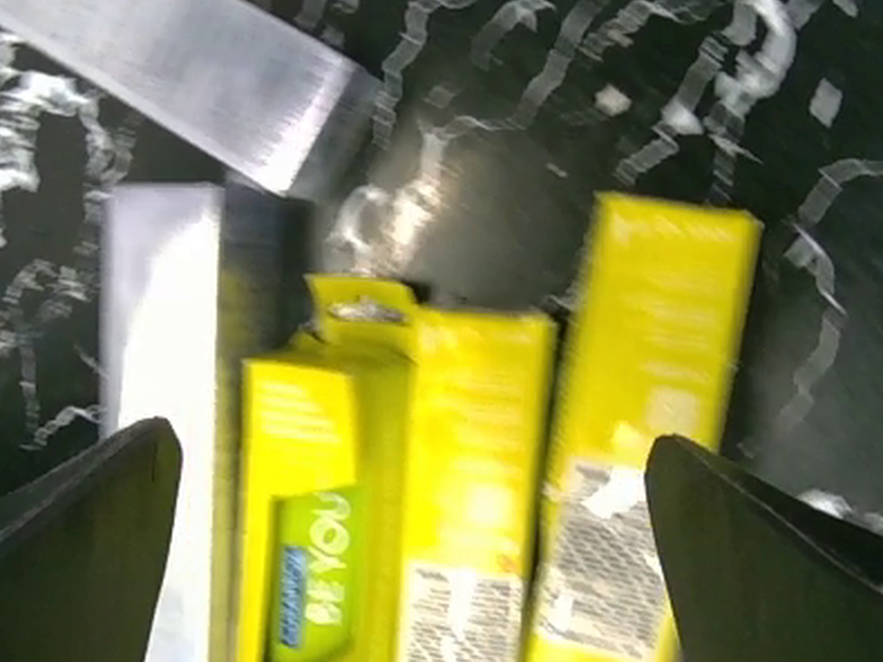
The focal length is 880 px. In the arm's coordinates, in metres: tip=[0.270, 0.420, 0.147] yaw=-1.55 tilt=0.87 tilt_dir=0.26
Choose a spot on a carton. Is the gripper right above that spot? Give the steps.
Carton: pixel (651, 354)
Going straight down, the gripper lands at: (505, 396)
Error right in the image ≈ 0.039 m
Error up in the image ≈ 0.011 m
Image right, in the arm's axes = (cos(yaw), sin(yaw)) = (cos(-1.55), sin(-1.55)) = (0.021, -1.000)
Image up, in the arm's axes = (-sin(yaw), cos(yaw)) = (1.000, 0.021)
Move = error right * image right + error up * image up = 0.039 * (0.021, -1.000) + 0.011 * (1.000, 0.021) = (0.012, -0.039) m
Target = tip + move = (0.270, 0.420) + (0.012, -0.039) = (0.282, 0.381) m
Distance to move = sqrt(0.012^2 + (-0.039)^2) = 0.041 m
Lined up (within 0.02 m)? 0.041 >= 0.02, so no
